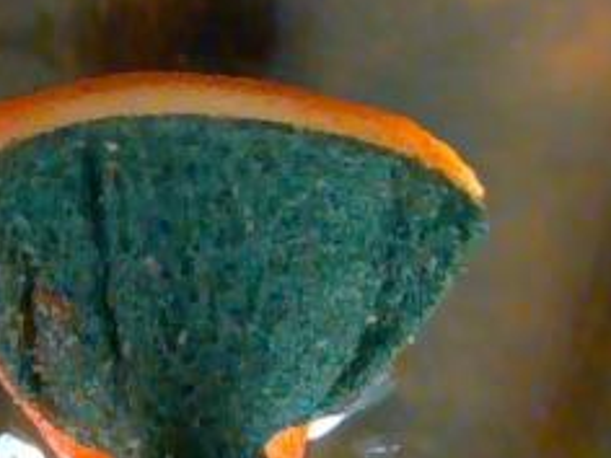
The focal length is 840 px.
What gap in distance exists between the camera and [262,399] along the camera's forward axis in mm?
78

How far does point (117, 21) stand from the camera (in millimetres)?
109

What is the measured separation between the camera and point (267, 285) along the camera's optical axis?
0.248ft

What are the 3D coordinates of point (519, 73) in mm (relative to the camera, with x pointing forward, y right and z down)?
(121, 29, -22)

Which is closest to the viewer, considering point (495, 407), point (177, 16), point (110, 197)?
point (110, 197)

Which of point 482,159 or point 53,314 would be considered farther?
point 482,159

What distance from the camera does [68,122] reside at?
68mm

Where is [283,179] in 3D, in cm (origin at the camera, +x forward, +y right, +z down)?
(7.4, -0.2, -0.4)

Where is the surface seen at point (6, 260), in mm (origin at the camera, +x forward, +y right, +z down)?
(71, -26, 3)

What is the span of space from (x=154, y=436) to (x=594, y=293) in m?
0.079

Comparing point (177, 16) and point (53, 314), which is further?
point (177, 16)

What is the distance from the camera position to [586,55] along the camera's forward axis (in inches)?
4.80

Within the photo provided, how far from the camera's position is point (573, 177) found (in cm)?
12.6

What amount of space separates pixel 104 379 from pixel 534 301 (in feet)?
0.246

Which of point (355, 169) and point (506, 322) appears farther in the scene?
point (506, 322)

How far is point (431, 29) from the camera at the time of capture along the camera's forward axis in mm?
117

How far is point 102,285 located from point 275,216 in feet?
0.054

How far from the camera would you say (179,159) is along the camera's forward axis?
7.1cm

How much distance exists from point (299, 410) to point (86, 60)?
0.187 ft

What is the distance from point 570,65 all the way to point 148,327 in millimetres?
77

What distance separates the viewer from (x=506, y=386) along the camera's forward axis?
5.20 inches

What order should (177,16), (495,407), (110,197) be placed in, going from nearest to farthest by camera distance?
(110,197), (177,16), (495,407)
